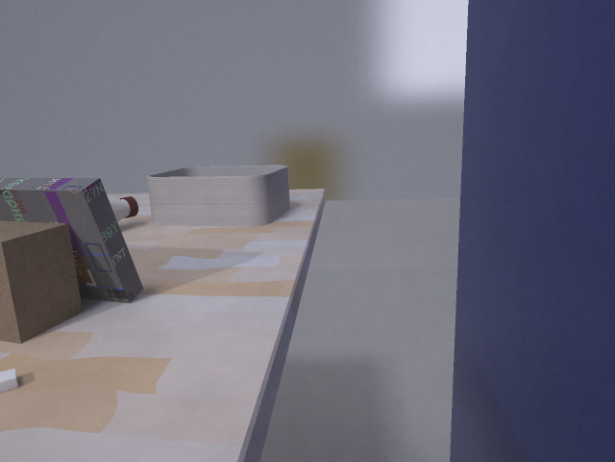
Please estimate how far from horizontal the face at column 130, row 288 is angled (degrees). 90
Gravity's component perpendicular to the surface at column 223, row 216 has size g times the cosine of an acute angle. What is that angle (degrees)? 90
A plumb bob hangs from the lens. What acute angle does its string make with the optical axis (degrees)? 77
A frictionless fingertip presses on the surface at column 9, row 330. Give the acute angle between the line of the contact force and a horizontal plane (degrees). 0
